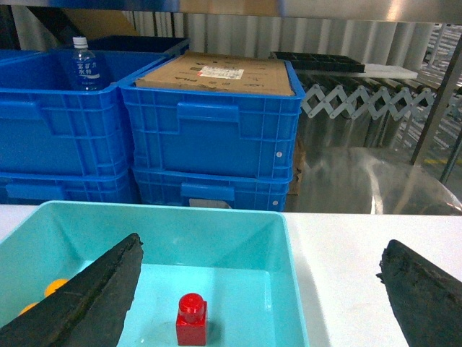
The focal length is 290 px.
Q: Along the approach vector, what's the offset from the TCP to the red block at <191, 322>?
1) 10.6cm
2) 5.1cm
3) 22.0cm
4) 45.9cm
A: 1)
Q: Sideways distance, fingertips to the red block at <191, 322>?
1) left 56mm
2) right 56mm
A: 1)
